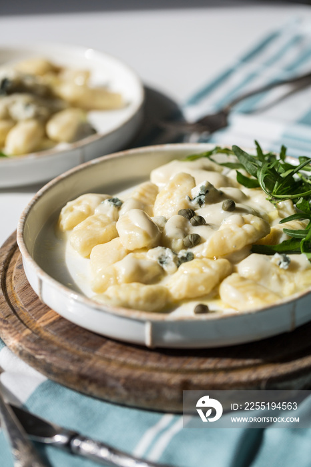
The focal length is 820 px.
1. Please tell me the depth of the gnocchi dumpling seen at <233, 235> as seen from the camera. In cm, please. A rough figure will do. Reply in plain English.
The gnocchi dumpling seen at <233, 235> appears at a camera distance of 42 centimeters.
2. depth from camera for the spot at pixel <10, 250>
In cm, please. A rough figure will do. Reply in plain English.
The z-distance from the camera to the spot at pixel <10, 250> is 48 centimeters.
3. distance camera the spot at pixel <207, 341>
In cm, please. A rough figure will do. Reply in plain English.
The camera sees the spot at pixel <207, 341> at a depth of 39 centimeters.
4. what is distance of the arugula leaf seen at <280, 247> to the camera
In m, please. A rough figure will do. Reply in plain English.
The z-distance from the camera to the arugula leaf seen at <280, 247> is 0.43 meters.
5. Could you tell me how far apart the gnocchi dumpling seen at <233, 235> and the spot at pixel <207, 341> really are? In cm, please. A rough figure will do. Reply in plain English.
From the gnocchi dumpling seen at <233, 235> to the spot at pixel <207, 341> it is 6 centimeters.
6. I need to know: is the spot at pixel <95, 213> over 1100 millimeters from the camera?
no
